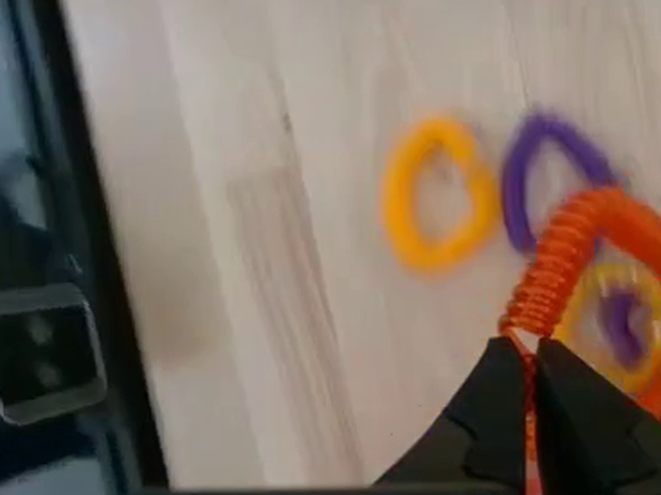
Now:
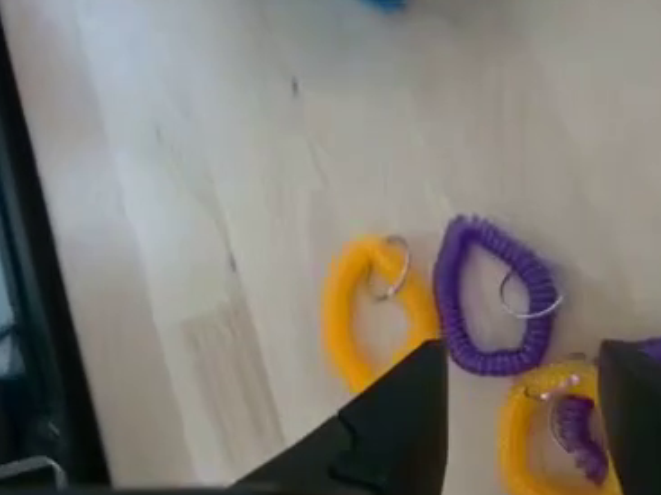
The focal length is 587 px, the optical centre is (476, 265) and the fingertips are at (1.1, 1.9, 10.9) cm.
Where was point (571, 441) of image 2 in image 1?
[614, 331]
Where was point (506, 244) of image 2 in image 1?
[578, 143]
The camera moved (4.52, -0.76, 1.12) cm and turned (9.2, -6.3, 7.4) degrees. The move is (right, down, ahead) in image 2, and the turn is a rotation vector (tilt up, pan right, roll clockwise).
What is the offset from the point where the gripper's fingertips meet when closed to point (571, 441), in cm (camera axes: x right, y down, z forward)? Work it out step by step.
In image 1: (614, 331)
Lens distortion: small
With the camera's turn undone = (614, 331) rotated by (-9.2, 6.3, -7.4) degrees = (704, 409)
Disparity in x = 704 − 571 = 133 px
Pixels from centre = 704 − 476 = 228 px
Depth = (focal length × move right − pixels from centre × move ahead) / disparity = (587 × 4.52 − 228 × 1.12) / 133 = (2653.24 − 255.36) / 133 = 2397.88 / 133 = 18.0 cm
Right of the camera = (x − centre x) × depth / focal length = (571 − 476) × 18.0 / 587 = 2.9 cm
Down from the camera = (y − centre y) × depth / focal length = (441 − 265) × 18.0 / 587 = 5.4 cm
Offset = (right, down, depth) − fingertips = (2.9, 5.4, 18.0) − (1.1, 1.9, 10.9) = (1.8, 3.5, 7.1) cm
Between the fingers? no
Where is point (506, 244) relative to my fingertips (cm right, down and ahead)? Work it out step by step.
In image 1: (578, 143)
Lens distortion: small
With the camera's turn undone = (578, 143) rotated by (-9.2, 6.3, -7.4) degrees = (632, 221)
Disparity in x = 632 − 506 = 126 px
Pixels from centre = 632 − 476 = 156 px
Depth = (focal length × move right − pixels from centre × move ahead) / disparity = (587 × 4.52 − 156 × 1.12) / 126 = (2653.24 − 174.72) / 126 = 2478.52 / 126 = 19.7 cm
Right of the camera = (x − centre x) × depth / focal length = (506 − 476) × 19.7 / 587 = 1.0 cm
Down from the camera = (y − centre y) × depth / focal length = (244 − 265) × 19.7 / 587 = -0.7 cm
Offset = (right, down, depth) − fingertips = (1.0, -0.7, 19.7) − (1.1, 1.9, 10.9) = (-0.1, -2.6, 8.8) cm
Between the fingers? no
